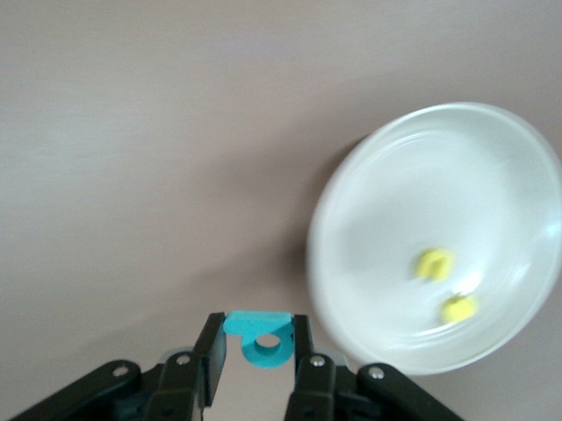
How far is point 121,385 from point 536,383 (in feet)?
1.182

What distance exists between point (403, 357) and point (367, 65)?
8.67 inches

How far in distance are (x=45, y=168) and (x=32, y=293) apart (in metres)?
0.084

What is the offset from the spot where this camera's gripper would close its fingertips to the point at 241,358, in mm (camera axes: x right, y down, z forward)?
(-21, 51, 92)

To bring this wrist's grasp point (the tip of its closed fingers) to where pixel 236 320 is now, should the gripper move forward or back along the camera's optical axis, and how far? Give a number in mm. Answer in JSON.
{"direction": "back", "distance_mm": 18}

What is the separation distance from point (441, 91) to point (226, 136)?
156mm

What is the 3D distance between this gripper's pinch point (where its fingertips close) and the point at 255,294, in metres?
0.085

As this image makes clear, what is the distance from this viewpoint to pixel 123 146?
21.6 cm

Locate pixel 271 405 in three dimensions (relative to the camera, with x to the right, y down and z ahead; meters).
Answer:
(-0.009, 0.154, 0.268)

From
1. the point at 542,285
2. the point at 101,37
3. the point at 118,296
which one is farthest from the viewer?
the point at 542,285

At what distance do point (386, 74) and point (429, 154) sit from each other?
0.064 m

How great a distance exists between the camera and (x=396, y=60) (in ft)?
0.765

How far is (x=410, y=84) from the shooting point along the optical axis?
0.238m

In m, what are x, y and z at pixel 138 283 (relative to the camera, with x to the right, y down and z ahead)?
(-0.100, 0.050, 0.234)

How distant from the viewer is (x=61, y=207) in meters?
0.217

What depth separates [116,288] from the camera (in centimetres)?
23.2

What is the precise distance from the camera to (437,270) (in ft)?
0.849

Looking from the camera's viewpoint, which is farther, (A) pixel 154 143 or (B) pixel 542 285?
(B) pixel 542 285

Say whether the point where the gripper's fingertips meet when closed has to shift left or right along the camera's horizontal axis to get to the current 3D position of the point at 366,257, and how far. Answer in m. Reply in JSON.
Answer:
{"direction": "right", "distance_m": 0.072}

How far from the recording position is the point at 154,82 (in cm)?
21.2

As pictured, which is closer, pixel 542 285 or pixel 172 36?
pixel 172 36

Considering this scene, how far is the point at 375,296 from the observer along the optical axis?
0.257 meters

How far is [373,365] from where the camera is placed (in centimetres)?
11.2

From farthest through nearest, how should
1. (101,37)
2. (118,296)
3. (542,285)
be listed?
(542,285), (118,296), (101,37)

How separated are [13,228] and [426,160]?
0.279m

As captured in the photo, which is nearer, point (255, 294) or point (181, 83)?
point (181, 83)

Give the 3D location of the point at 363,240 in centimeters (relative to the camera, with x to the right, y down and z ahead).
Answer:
(5.8, 2.1, 24.6)
